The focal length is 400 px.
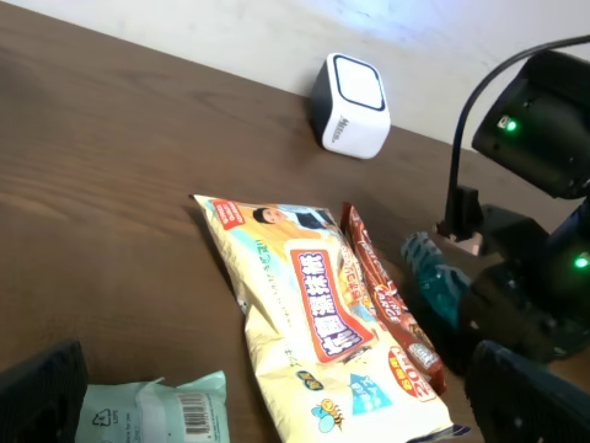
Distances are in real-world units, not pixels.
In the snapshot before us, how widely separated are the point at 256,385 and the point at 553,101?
0.23m

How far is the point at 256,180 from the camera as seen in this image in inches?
15.91

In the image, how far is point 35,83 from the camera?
37.0 cm

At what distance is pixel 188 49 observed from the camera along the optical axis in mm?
533

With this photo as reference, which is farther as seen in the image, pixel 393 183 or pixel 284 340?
pixel 393 183

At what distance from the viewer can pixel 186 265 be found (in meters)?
0.29

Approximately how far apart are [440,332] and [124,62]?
450mm

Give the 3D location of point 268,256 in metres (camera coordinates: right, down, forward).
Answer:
(-0.018, 0.024, 0.272)

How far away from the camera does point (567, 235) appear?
0.798 ft

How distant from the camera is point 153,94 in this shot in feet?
1.45

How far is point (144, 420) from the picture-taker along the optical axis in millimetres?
185

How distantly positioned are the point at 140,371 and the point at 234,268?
0.278ft

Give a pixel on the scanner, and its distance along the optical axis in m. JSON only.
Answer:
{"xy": [354, 89], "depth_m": 0.506}

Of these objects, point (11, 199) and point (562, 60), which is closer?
point (562, 60)

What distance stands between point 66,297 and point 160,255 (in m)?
0.07

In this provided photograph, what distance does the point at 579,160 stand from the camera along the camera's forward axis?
0.698 ft

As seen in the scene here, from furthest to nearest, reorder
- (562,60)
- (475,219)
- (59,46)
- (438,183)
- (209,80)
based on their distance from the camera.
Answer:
1. (438,183)
2. (209,80)
3. (59,46)
4. (475,219)
5. (562,60)

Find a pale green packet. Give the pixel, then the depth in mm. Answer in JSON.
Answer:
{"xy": [155, 412], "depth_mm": 190}

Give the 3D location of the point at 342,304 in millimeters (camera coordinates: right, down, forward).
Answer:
(33, 59, 286)
